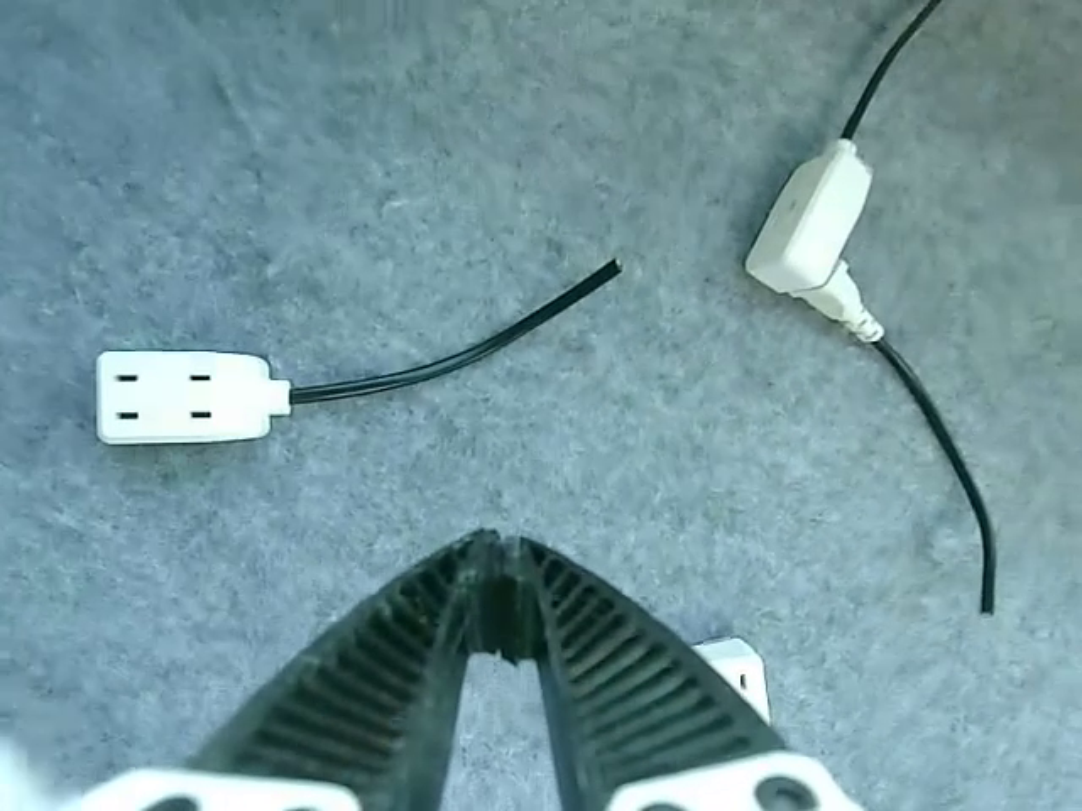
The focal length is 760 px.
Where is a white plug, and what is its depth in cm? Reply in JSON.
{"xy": [159, 397], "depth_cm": 24.5}
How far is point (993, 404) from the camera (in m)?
0.321
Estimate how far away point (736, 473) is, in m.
0.301
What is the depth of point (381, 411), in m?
0.275
